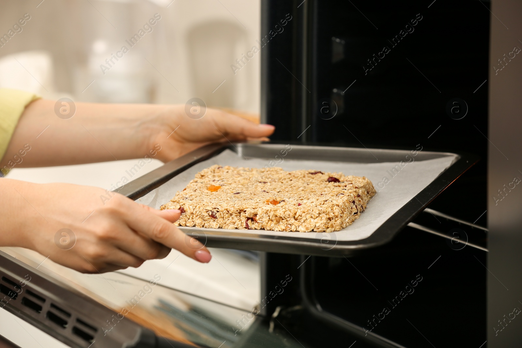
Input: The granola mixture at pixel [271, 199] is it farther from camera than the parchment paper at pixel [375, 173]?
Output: No
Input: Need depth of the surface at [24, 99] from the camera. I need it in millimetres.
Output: About 887 millimetres
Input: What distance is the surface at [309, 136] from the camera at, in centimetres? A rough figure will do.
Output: About 87 centimetres
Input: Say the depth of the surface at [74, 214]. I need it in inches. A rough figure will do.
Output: About 23 inches
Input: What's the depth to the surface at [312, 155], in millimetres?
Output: About 794 millimetres
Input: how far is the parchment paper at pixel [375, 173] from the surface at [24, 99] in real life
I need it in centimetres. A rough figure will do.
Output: About 49 centimetres
